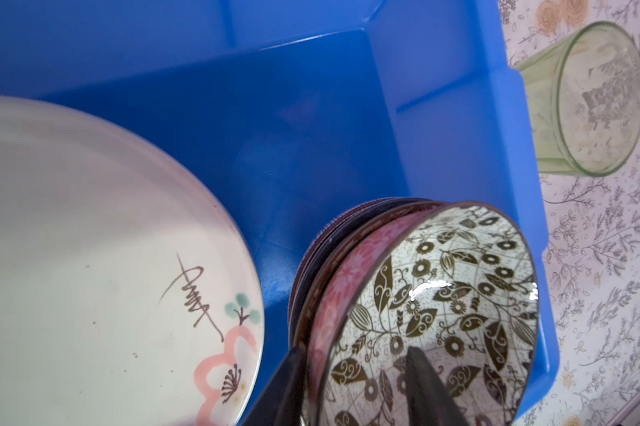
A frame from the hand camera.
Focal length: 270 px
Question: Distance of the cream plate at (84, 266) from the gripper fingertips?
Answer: 13.8 cm

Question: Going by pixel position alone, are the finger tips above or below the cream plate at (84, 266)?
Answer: below

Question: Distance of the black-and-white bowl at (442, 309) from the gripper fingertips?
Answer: 8.0 cm

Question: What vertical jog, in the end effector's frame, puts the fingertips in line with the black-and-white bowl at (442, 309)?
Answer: 3.2 cm down

